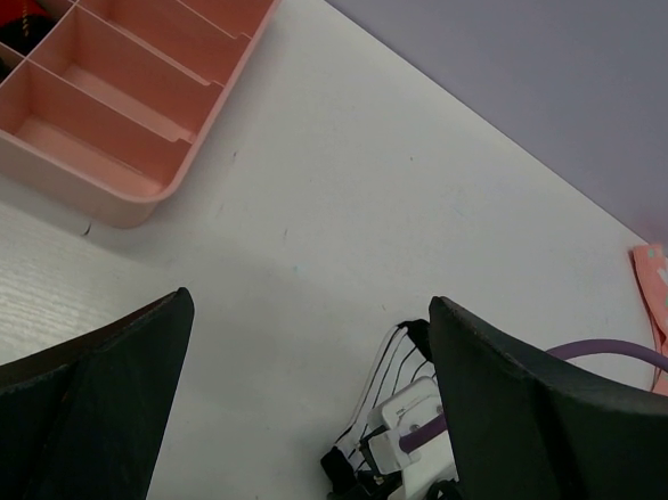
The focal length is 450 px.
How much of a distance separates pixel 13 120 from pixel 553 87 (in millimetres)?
585

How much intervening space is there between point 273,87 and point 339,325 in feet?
0.83

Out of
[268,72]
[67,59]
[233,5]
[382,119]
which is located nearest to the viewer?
[67,59]

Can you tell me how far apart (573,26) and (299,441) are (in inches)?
20.59

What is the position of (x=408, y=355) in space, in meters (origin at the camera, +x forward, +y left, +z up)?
(0.455, -0.076, -0.108)

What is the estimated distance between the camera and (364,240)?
468 mm

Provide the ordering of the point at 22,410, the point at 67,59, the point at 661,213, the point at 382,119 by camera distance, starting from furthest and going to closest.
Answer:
1. the point at 661,213
2. the point at 382,119
3. the point at 67,59
4. the point at 22,410

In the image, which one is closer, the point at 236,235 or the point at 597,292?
the point at 236,235

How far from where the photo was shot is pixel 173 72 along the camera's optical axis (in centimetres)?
33.9

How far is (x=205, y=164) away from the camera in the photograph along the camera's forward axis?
1.310 feet

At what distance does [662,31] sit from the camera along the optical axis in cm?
48.0

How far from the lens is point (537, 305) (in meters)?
0.59

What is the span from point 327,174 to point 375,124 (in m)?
0.11

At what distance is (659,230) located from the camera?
2.535 ft

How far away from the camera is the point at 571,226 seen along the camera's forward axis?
0.69m

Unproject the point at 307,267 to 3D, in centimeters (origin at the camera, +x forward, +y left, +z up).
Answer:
(42.4, 2.6, -1.6)

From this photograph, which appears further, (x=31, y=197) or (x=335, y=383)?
(x=335, y=383)

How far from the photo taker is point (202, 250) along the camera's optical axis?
375 mm

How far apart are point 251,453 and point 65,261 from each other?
0.20m

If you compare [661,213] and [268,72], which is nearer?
[268,72]

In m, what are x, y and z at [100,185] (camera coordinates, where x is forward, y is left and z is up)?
(0.269, 0.143, 0.040)

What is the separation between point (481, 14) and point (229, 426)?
0.51 meters

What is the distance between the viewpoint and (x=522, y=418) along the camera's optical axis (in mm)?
78
